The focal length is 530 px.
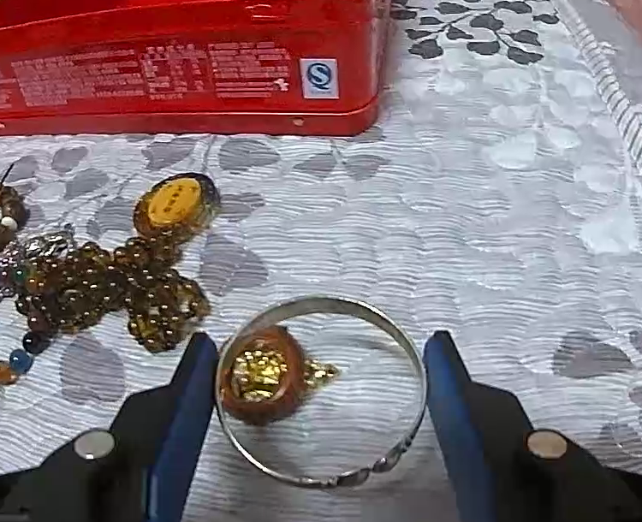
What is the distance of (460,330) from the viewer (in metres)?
0.16

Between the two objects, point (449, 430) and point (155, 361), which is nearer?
point (449, 430)

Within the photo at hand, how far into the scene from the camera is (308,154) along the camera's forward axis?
0.744 feet

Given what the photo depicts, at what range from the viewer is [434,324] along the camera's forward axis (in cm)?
16.3

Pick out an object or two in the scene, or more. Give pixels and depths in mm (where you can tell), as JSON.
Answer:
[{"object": "bed cover", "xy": [534, 257], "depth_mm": 177}, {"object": "open red tin", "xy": [183, 68], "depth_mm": 219}, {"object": "silver bangle", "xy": [320, 394]}]

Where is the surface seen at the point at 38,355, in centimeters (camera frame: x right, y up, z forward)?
(-9.9, -3.5, 16.4)

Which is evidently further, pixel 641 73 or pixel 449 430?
pixel 641 73

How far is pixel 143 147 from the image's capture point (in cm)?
24.1

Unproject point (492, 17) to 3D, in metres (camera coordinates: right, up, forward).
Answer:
(0.117, 0.163, 0.315)

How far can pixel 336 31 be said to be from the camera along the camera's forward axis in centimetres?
19.7

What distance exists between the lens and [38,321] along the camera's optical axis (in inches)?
6.54

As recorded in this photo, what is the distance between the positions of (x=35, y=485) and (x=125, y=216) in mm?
157

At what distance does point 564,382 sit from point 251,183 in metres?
0.14

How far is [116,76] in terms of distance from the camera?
227 millimetres

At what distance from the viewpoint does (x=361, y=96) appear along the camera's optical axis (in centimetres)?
22.2

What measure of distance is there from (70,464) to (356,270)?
4.88 inches

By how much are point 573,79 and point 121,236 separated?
0.25 meters

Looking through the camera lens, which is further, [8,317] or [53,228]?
[53,228]
